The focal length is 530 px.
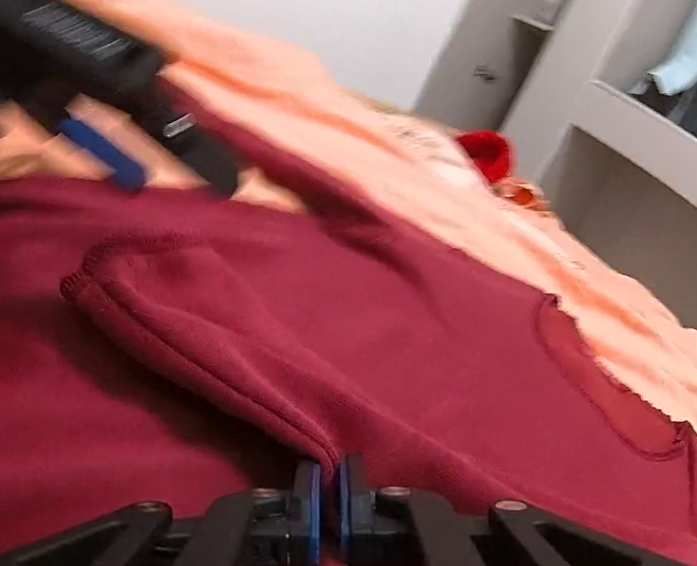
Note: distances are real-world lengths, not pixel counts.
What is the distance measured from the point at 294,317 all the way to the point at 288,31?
175.2 cm

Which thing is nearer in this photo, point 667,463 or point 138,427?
point 138,427

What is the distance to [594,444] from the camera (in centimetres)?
29.1

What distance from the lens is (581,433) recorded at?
296mm

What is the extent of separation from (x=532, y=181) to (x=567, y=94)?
0.390 m

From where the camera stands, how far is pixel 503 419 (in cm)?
27.4

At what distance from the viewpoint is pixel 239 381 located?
0.142 metres

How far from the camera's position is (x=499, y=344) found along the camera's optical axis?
34.6 centimetres

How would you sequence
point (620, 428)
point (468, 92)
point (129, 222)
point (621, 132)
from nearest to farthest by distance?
1. point (129, 222)
2. point (620, 428)
3. point (621, 132)
4. point (468, 92)

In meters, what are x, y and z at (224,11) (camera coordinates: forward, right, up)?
(1.585, -0.402, 0.921)

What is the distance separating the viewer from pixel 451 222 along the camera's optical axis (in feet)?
1.875

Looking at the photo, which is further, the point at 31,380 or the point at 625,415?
the point at 625,415

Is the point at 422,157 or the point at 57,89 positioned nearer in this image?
the point at 57,89

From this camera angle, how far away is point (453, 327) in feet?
1.107

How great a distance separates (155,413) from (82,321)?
42mm

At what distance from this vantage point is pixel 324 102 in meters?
0.731

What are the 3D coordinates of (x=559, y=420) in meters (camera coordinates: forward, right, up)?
(0.297, 0.130, -0.081)

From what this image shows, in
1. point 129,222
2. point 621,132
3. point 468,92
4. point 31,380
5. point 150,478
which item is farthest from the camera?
point 468,92

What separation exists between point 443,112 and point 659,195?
40.74 inches

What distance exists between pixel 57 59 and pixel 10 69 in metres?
0.025

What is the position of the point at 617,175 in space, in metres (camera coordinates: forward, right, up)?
(2.201, 1.238, 0.519)

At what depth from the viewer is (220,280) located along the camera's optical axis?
18.5 centimetres

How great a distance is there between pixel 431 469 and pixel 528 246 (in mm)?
490
